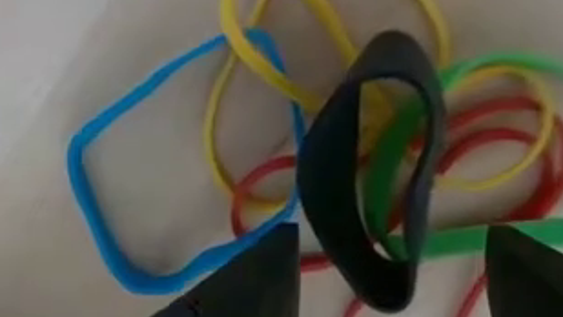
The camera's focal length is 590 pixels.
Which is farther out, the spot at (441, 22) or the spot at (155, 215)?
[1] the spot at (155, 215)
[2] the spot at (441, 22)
1
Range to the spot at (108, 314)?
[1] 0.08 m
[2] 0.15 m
2
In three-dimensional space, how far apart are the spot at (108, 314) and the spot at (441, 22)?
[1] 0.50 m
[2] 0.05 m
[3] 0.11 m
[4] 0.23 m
3
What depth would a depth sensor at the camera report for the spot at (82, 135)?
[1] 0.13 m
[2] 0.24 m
1
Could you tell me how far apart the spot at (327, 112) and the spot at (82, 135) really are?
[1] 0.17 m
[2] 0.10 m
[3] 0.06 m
3
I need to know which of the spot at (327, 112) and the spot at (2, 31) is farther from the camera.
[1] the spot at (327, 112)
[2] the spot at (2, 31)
2
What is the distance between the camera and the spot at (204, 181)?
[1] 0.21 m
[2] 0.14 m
2
